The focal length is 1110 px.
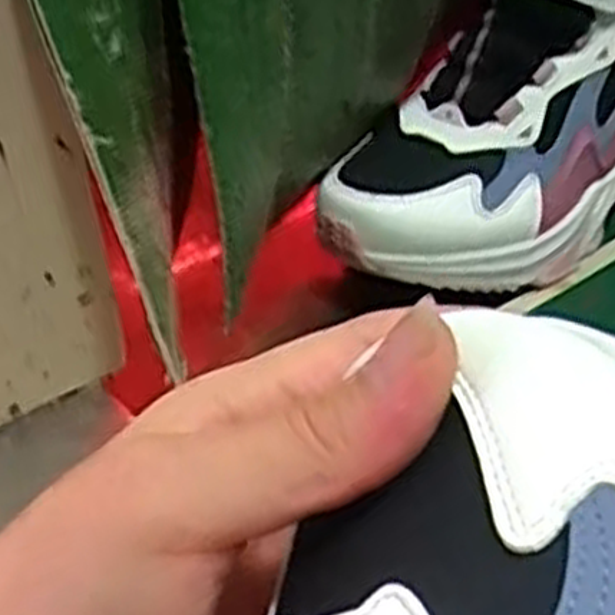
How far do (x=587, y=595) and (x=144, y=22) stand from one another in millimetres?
274

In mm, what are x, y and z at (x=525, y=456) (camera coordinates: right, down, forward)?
(35, 24, 178)

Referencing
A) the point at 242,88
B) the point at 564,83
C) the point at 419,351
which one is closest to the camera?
the point at 419,351

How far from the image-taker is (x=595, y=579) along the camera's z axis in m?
0.16

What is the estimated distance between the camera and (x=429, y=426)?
0.627 ft

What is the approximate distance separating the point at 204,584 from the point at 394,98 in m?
0.36

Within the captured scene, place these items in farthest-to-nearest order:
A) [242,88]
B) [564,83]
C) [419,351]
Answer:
1. [564,83]
2. [242,88]
3. [419,351]

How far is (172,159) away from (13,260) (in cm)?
7.1

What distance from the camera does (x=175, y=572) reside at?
19.0cm

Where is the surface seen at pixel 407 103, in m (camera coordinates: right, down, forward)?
(0.046, -0.094, 0.528)

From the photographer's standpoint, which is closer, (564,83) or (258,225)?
(258,225)

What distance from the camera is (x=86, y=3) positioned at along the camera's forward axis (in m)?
0.36

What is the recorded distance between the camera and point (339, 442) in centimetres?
19.1

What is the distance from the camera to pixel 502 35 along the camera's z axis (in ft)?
1.68

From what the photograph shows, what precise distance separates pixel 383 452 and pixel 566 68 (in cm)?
36.3

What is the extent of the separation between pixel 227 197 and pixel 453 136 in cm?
13.8

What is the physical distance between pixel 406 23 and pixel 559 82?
8.0cm

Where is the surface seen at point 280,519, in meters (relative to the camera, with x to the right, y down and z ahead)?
(-0.005, 0.038, 0.195)

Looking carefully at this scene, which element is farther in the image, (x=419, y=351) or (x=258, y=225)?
(x=258, y=225)

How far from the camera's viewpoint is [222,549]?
0.20 meters

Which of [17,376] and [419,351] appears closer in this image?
[419,351]

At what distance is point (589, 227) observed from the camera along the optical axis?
20.73 inches

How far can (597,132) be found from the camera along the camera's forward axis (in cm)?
52.1
